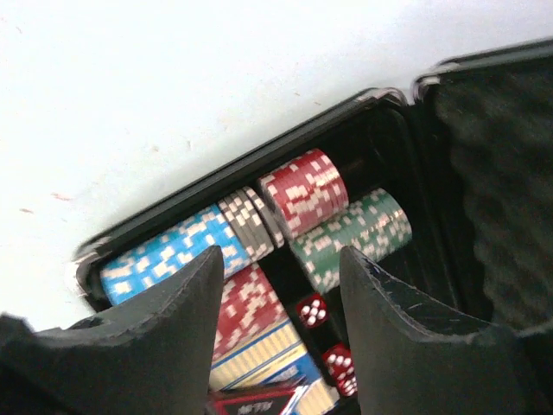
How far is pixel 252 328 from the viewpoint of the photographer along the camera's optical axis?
0.210 meters

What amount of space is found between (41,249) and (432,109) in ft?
0.771

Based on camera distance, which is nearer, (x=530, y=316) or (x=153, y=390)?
(x=153, y=390)

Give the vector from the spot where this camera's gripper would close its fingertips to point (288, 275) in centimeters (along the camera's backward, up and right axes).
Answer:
(-8.7, -2.5, 0.6)

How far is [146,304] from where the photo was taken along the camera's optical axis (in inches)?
3.43

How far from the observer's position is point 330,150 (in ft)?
0.747

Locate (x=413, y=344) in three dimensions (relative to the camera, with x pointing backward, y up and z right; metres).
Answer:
(-0.063, -0.024, 0.024)

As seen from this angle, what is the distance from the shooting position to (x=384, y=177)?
0.235 m

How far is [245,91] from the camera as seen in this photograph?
22.0cm

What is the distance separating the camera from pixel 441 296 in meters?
0.264

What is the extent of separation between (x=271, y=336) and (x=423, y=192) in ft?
0.431

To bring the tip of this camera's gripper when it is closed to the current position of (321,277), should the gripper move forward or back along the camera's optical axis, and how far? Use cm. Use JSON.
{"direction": "forward", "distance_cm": 6.5}

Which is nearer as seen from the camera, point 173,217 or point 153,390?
point 153,390

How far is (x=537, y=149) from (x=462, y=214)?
0.216ft

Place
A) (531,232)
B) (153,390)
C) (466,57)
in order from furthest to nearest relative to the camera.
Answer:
(531,232) → (466,57) → (153,390)

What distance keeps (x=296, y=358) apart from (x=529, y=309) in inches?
6.28

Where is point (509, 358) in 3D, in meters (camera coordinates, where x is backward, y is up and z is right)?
(-0.042, -0.017, 0.027)

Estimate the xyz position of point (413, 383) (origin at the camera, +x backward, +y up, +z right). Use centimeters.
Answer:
(-6.4, -3.1, 2.4)

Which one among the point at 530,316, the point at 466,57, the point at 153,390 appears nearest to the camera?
the point at 153,390

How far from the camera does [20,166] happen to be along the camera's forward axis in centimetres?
19.5

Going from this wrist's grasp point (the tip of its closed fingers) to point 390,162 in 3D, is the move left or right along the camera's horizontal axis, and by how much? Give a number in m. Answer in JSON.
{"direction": "right", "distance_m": 0.070}

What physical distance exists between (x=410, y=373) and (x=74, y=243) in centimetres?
20.4

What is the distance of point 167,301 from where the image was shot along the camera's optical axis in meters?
0.089

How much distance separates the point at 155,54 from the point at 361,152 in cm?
13.2

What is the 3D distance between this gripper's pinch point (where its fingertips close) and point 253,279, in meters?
0.068

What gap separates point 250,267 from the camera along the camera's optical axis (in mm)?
218

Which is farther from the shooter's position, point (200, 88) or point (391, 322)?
point (200, 88)
